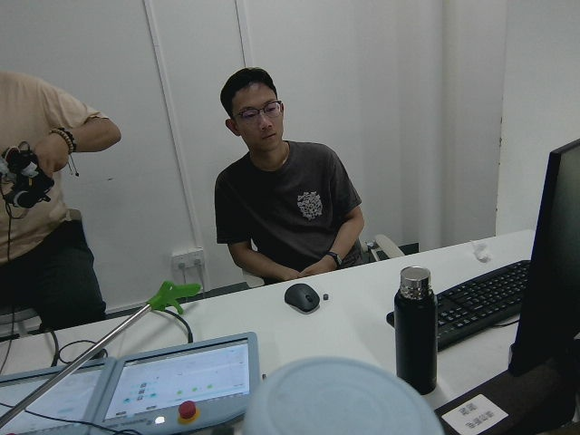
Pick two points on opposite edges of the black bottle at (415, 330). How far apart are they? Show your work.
Actual size ≈ 6.6 cm
Edge pixels: (395, 330), (436, 330)
Apparent size = 436 - 395 = 41 px
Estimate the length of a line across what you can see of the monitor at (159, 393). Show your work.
Actual size ≈ 29.6 cm
Edge pixels: (99, 405), (259, 374)
Apparent size = √((259 - 99)² + (405 - 374)²) = 163 px
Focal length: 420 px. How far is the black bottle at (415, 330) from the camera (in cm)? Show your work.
Depth = focal length · actual size / apparent size = 420 · 6.6 / 41 = 67.6 cm
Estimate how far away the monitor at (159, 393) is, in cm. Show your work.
Depth = focal length · actual size / apparent size = 420 · 29.6 / 163 = 76.3 cm
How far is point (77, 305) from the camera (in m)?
1.160
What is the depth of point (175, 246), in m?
2.338
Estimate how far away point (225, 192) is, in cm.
144.5
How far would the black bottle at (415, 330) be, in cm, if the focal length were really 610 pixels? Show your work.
Depth = focal length · actual size / apparent size = 610 · 6.6 / 41 = 98.2 cm
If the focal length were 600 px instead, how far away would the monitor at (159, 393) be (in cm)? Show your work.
Depth = focal length · actual size / apparent size = 600 · 29.6 / 163 = 109.0 cm
